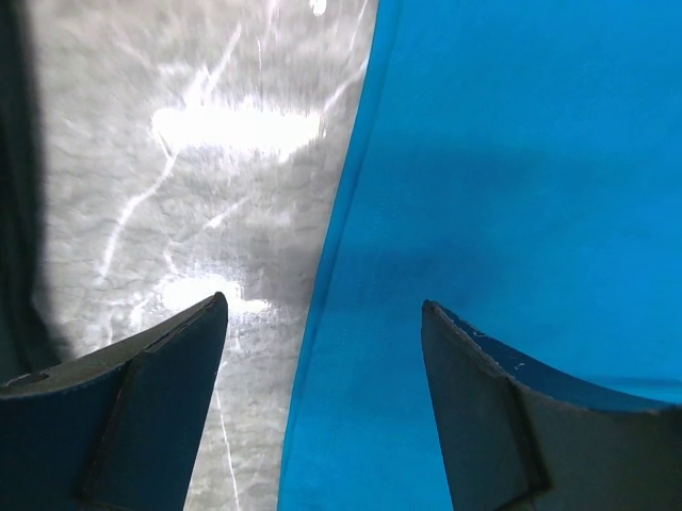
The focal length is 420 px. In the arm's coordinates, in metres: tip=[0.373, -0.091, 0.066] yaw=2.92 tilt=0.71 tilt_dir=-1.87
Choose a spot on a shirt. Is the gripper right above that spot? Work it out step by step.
Shirt: pixel (512, 192)
Spot straight below the gripper: (321, 277)
Error right in the picture ≈ 0.087 m
Error up in the picture ≈ 0.041 m
Picture right, in the arm's axes = (cos(yaw), sin(yaw)) = (cos(2.92), sin(2.92)) = (-0.976, 0.220)
Picture up, in the arm's axes = (-sin(yaw), cos(yaw)) = (-0.220, -0.976)
Move = error right * picture right + error up * picture up = 0.087 * (-0.976, 0.220) + 0.041 * (-0.220, -0.976) = (-0.094, -0.021) m
Target = tip + move = (0.373, -0.091) + (-0.094, -0.021) = (0.279, -0.112) m
Distance to move = sqrt((-0.094)^2 + (-0.021)^2) = 0.096 m
Lined up (within 0.02 m)? 0.096 >= 0.02, so no
